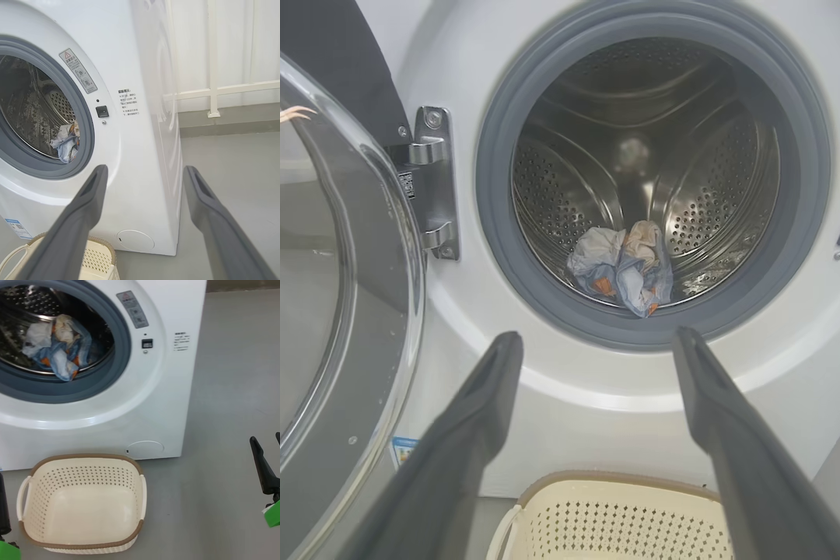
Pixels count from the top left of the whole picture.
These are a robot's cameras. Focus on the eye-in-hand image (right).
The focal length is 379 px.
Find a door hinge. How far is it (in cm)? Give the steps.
Pixel: (433, 183)
Edge pixels: (419, 108), (429, 250)
Apparent size = √((429 - 419)² + (250 - 108)²) = 142 px
True size ≈ 12.0 cm
Distance = focal length · true size / apparent size = 379 · 12.0 / 142 = 32.0 cm
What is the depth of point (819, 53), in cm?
29.5
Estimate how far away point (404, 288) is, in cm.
21.0
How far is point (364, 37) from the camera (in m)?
0.221
